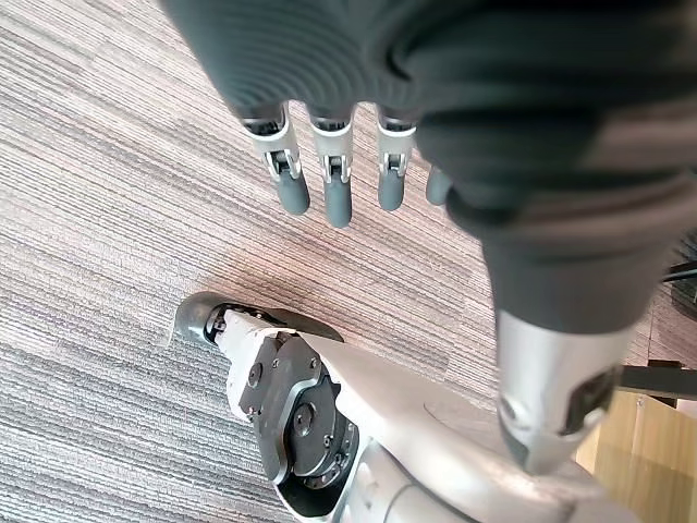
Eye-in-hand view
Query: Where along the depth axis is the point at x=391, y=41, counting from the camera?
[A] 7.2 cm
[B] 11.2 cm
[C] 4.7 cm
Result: C
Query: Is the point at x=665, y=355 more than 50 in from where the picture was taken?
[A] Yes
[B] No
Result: B
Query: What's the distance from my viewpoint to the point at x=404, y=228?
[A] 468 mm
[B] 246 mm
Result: A
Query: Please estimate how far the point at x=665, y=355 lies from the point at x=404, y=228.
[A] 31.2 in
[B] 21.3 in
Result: B
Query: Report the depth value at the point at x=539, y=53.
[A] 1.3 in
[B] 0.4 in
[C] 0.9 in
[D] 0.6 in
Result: A
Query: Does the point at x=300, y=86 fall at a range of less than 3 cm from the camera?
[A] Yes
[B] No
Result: B
